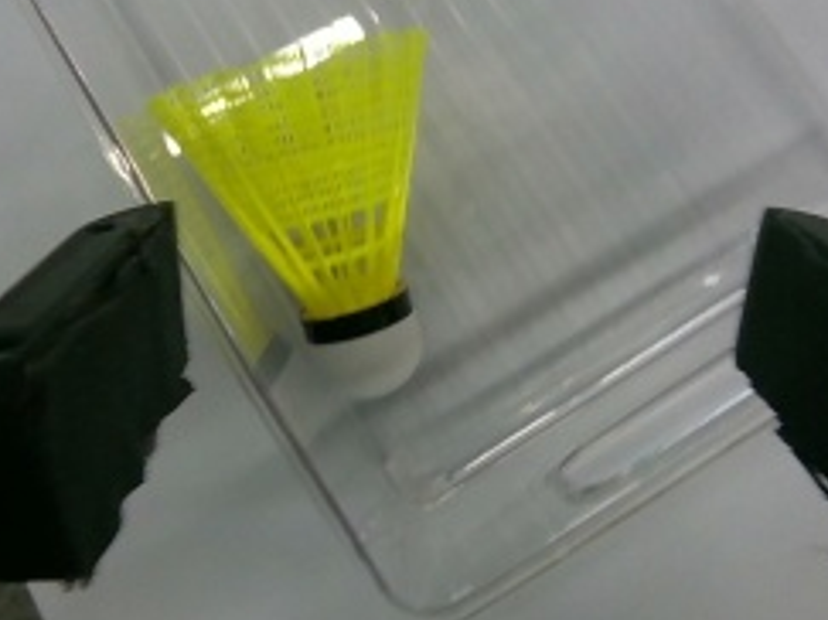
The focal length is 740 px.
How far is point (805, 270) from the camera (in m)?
0.087
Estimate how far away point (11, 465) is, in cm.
6.8
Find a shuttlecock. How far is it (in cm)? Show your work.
Position in the image: (287, 127)
Edges: (279, 48), (409, 374)
Size in the image = √((409 - 279)² + (374 - 48)²) = 351 px
Real size ≈ 9.5 cm
Distance = focal length · real size / size in the image = 740 · 9.5 / 351 = 20.0 cm
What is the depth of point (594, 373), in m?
0.195
